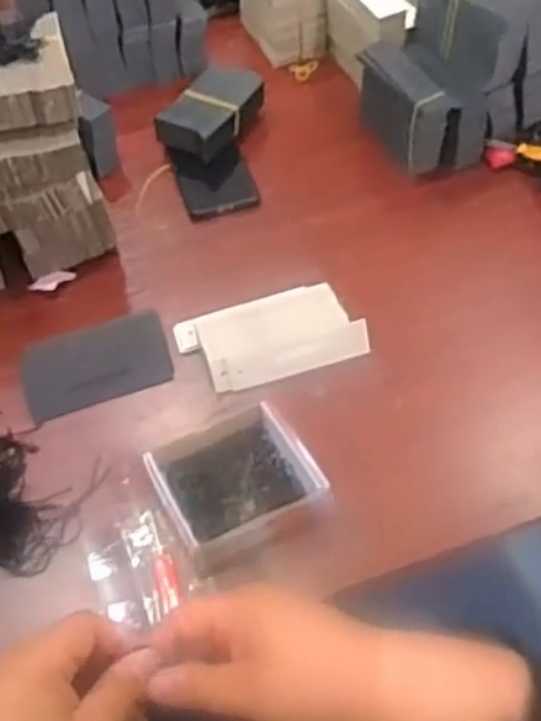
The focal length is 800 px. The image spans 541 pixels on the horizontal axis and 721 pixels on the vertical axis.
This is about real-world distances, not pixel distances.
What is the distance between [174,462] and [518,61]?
0.529m

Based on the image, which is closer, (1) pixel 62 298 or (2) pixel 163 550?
(2) pixel 163 550

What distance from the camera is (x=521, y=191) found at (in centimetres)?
84.4

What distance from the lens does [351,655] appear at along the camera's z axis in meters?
0.386

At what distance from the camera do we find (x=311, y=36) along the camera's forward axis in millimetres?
996

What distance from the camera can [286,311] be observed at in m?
0.699

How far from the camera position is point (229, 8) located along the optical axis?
42.62 inches

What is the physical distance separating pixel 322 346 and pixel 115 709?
0.394 metres

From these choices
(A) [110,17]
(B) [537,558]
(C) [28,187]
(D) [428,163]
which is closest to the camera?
(C) [28,187]

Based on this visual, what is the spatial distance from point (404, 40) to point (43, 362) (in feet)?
1.758

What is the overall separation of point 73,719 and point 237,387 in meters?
0.371

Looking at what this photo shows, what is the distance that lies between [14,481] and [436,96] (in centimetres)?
53.6

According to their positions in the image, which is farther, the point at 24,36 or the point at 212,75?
the point at 212,75

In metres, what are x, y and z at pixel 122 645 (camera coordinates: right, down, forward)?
(-0.074, 0.143, 0.395)

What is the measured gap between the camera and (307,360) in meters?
0.699

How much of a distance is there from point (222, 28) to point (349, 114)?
0.773 feet

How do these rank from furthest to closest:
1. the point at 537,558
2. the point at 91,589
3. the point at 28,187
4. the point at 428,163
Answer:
the point at 537,558
the point at 428,163
the point at 28,187
the point at 91,589

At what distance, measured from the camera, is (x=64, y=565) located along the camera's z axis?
1.949ft

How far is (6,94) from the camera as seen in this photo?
2.199ft

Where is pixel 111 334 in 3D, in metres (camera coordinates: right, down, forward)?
(-0.142, -0.023, 0.710)

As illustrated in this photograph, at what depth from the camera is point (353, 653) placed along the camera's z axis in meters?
0.387

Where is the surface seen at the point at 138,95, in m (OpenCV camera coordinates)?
(-0.164, -0.327, 0.999)

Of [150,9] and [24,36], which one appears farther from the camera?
[150,9]
